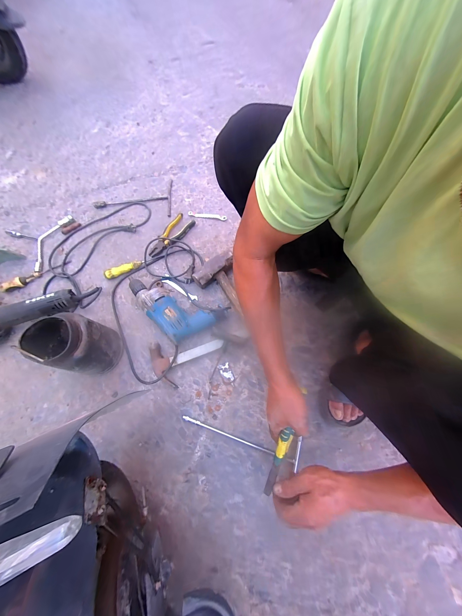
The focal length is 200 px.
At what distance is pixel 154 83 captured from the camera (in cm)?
104.8

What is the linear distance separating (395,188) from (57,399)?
0.802 m

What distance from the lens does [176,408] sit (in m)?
0.525

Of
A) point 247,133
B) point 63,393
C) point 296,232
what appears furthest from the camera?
point 63,393

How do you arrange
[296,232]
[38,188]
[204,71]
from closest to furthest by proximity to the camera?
1. [296,232]
2. [38,188]
3. [204,71]

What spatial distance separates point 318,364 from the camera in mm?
557

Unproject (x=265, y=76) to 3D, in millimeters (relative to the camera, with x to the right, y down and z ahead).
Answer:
(179, -1207, 1041)

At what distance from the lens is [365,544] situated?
1.430 feet

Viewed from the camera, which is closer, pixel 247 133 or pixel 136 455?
pixel 247 133

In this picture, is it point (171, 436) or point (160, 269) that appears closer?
point (171, 436)

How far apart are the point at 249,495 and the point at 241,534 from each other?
0.242 feet

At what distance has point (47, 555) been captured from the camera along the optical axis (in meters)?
0.115

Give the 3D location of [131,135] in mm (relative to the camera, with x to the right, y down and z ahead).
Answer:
(-452, -778, 901)

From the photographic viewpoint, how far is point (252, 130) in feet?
0.943

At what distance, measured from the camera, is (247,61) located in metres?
1.082

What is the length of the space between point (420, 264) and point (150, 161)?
1.000 metres

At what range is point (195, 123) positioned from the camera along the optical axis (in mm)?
923

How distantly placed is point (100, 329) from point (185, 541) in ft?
1.670

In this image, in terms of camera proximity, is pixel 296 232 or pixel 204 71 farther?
pixel 204 71

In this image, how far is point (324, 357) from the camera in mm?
561

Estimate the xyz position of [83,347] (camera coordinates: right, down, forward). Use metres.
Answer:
(-0.324, 0.086, 0.437)

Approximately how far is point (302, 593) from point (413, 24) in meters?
0.812

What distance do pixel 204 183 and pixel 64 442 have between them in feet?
2.832
